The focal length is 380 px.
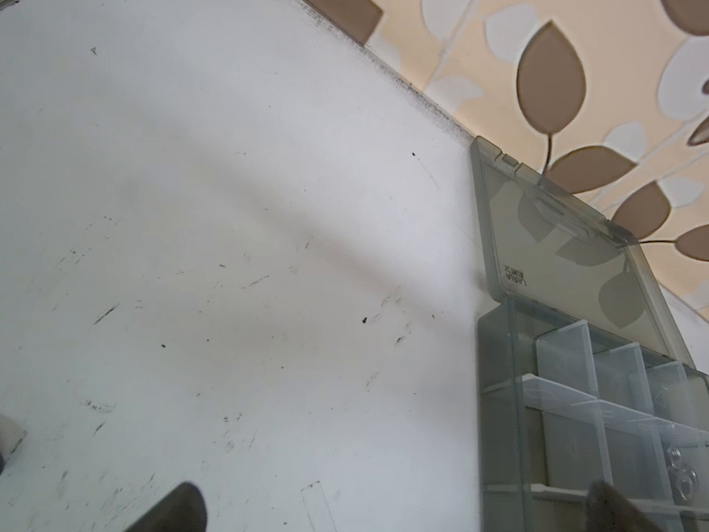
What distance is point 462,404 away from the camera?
0.935ft

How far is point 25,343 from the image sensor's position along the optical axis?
202 millimetres

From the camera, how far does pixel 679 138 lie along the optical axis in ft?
1.312

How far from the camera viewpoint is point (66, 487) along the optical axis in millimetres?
184

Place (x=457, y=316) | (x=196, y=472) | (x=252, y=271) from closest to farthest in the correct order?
1. (x=196, y=472)
2. (x=252, y=271)
3. (x=457, y=316)

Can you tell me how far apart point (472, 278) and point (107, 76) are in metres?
0.309

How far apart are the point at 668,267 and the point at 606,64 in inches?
12.67

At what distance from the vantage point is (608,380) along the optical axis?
33.2cm

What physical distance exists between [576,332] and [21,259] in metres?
0.369

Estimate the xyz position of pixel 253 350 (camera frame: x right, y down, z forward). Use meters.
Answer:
(-0.061, 0.049, 0.242)

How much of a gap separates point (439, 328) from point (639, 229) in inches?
15.36

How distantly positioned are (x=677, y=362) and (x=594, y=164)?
0.238 m

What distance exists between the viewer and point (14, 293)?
0.209 metres

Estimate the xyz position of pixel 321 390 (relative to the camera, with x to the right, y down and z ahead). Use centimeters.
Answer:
(-2.0, 7.6, 24.7)

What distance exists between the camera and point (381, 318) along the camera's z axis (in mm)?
287

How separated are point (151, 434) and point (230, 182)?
0.159 meters

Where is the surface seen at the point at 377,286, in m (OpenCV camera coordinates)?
(0.019, 0.016, 0.298)

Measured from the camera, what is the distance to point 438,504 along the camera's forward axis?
245 millimetres

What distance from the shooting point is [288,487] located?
21.7 centimetres

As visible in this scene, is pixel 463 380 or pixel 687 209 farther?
pixel 687 209

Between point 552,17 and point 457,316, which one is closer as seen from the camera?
point 457,316

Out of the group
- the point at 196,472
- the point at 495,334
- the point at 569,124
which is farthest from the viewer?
the point at 569,124

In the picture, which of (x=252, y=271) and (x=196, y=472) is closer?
(x=196, y=472)
